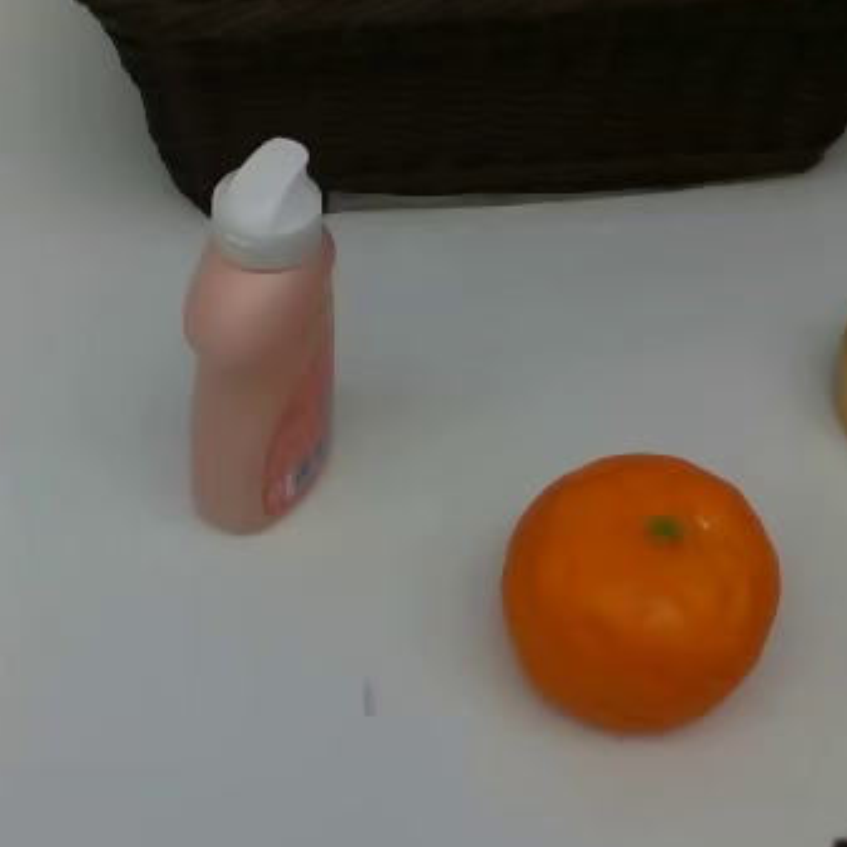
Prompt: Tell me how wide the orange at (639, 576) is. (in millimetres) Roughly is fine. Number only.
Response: 69

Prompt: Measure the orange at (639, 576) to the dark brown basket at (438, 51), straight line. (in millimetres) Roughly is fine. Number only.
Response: 186

